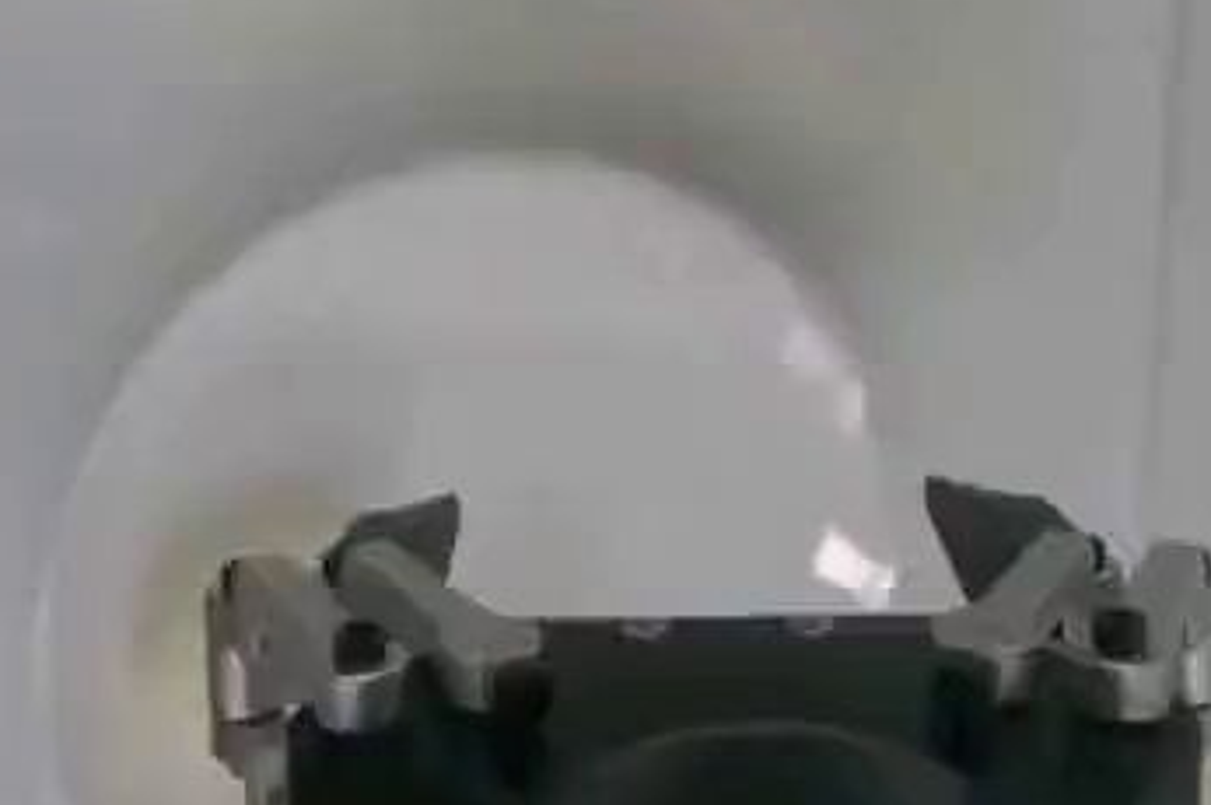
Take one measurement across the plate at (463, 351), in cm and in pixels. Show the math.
Physical size: about 30.5 cm
Opposite edges: (46, 613), (830, 331)
Size in pixels = sqrt((830 - 46)^2 + (613 - 331)^2) = 833 px
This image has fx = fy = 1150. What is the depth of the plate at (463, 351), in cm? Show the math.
Depth = focal length * physical size / size in pixels = 1150 * 30.5 / 833 = 42.1 cm
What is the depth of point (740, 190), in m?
0.47
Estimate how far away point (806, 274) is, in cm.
48.1
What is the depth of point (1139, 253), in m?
0.55
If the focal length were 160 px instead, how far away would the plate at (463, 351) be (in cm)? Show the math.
Depth = focal length * physical size / size in pixels = 160 * 30.5 / 833 = 5.9 cm
